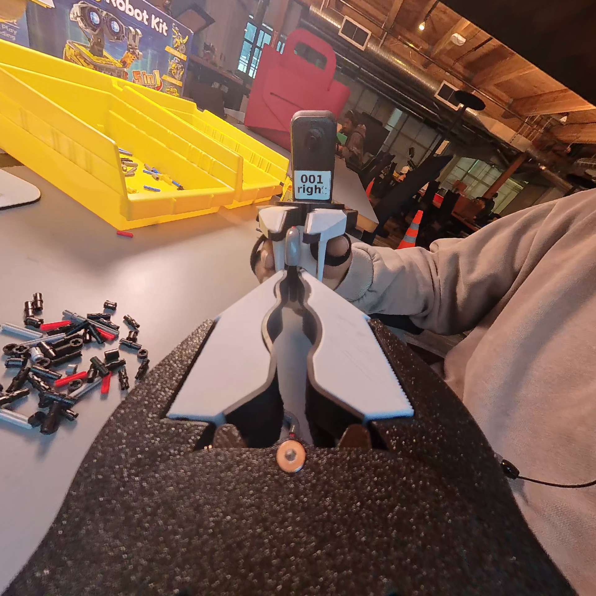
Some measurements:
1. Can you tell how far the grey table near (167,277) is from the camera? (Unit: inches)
11.1 in
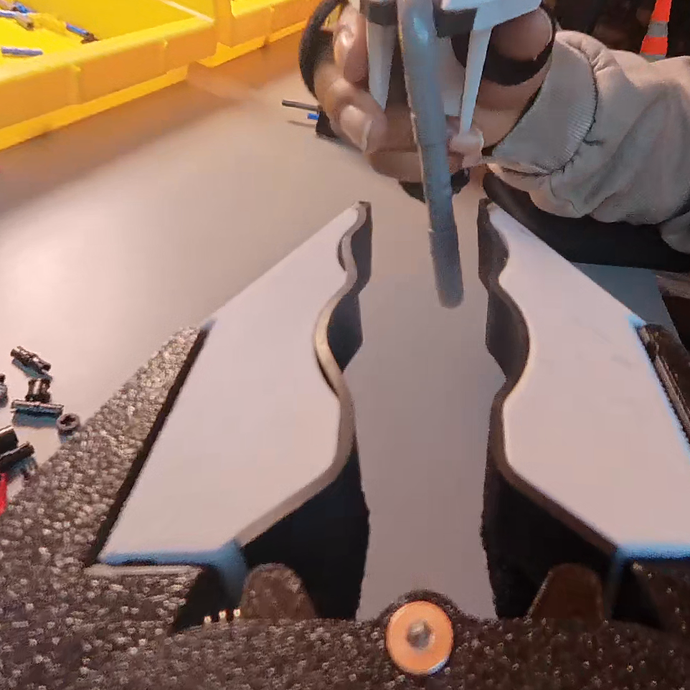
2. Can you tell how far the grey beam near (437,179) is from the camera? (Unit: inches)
5.3 in
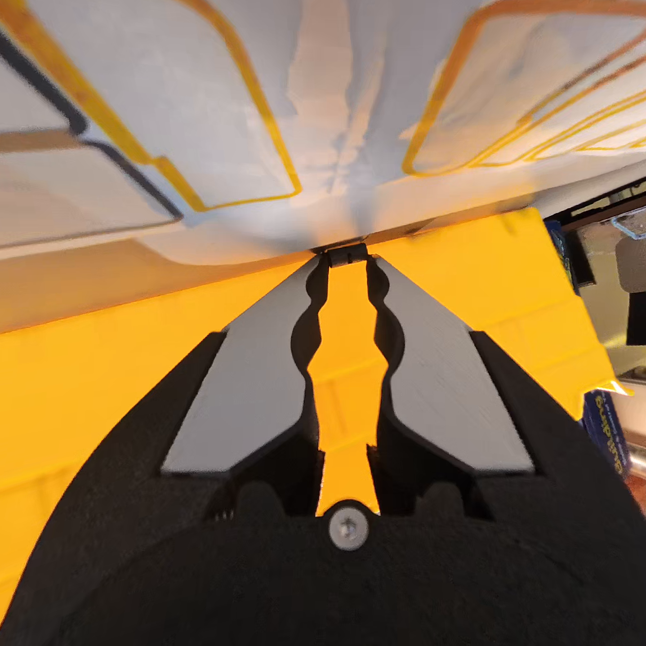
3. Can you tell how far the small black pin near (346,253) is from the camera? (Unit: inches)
5.3 in
